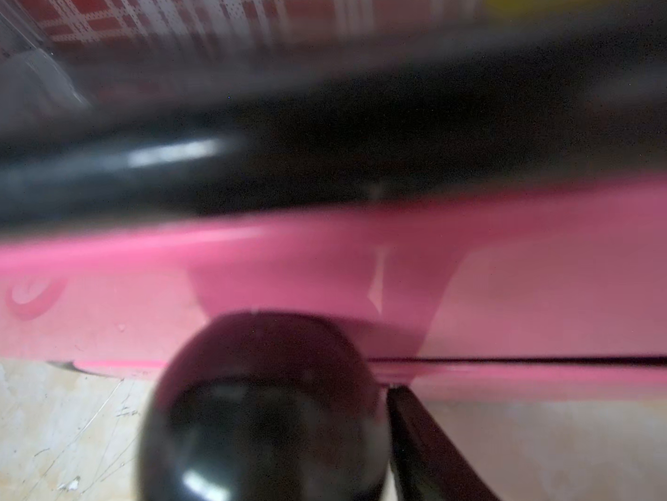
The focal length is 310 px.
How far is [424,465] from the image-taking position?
2.87 inches

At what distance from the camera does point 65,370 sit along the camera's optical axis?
0.221 m

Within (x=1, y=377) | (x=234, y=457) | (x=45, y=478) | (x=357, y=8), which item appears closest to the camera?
(x=234, y=457)

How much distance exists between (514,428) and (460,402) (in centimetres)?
2.6

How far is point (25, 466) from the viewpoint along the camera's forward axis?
0.646 feet

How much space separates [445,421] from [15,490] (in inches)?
10.55

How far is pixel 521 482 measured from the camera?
0.530 feet

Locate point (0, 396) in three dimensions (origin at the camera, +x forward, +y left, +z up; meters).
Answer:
(0.221, 0.249, -0.101)

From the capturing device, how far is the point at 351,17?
0.328 meters

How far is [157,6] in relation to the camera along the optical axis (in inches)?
13.05

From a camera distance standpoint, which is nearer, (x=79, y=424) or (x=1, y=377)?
(x=79, y=424)

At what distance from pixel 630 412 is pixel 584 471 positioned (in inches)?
1.41

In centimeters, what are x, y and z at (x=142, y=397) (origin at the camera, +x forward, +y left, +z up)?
(20.5, 12.7, -9.1)

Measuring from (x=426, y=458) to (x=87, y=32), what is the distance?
0.513 metres

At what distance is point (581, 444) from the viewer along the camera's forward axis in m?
0.165

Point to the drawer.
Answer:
(103, 289)

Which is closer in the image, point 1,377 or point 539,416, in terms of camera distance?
point 539,416

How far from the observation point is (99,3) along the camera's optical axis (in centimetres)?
32.9
